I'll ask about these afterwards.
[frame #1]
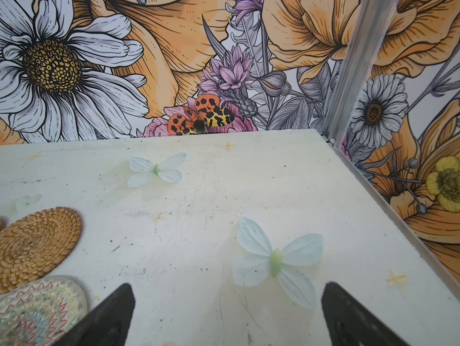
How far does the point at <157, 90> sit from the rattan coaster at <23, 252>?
approx. 0.315 m
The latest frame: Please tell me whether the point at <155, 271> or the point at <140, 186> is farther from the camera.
the point at <140, 186>
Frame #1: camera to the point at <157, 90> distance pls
approx. 0.401 m
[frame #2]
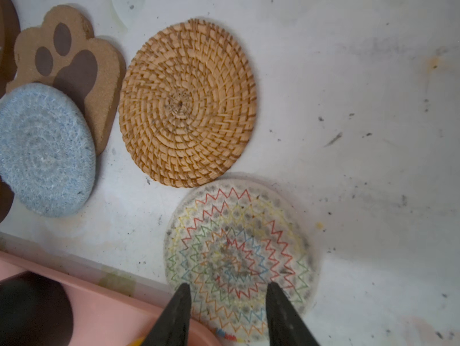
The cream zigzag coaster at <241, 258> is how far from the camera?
approx. 0.132 m
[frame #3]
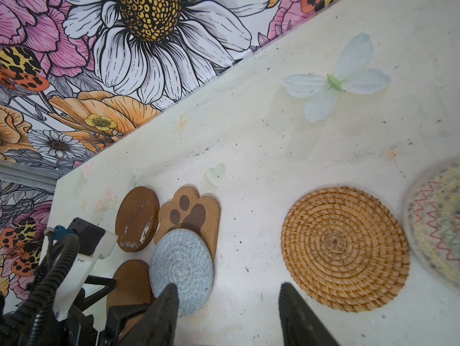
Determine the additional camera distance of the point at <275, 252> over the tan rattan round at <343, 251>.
approx. 0.033 m
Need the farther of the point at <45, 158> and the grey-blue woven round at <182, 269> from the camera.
the point at <45, 158>
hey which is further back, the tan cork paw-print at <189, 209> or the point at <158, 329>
the tan cork paw-print at <189, 209>
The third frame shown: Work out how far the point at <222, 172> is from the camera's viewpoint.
approx. 0.288 m
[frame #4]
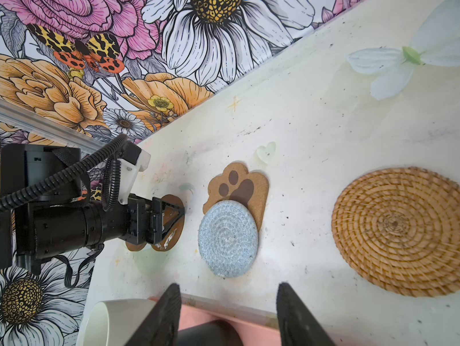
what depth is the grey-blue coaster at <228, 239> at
approx. 0.280 m
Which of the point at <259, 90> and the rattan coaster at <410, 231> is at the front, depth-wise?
the rattan coaster at <410, 231>
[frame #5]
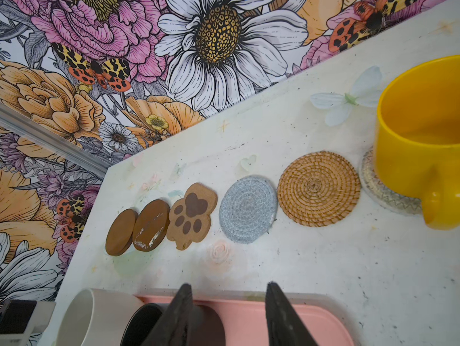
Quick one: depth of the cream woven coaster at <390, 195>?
approx. 0.223 m
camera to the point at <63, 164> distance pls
approx. 0.669 m
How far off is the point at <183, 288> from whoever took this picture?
approx. 0.087 m
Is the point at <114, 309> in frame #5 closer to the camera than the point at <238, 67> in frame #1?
yes
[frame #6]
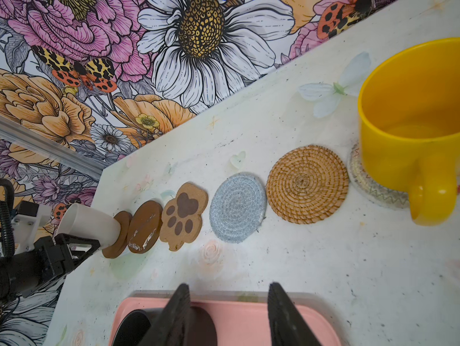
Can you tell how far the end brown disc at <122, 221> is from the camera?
approx. 0.475 m
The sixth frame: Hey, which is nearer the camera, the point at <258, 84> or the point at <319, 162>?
the point at <319, 162>
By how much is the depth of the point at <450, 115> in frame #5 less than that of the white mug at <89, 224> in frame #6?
0.207 m
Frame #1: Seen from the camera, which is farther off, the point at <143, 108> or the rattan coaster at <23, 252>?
the point at <143, 108>
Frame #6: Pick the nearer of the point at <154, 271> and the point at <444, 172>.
the point at <444, 172>
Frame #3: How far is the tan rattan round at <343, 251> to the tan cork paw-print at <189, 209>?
approx. 0.203 m
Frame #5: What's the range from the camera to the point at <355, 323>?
approx. 0.190 m
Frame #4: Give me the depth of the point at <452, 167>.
approx. 0.173 m
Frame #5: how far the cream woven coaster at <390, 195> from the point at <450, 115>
approx. 0.086 m
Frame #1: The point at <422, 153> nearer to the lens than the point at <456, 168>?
no
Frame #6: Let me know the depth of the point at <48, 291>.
approx. 0.557 m
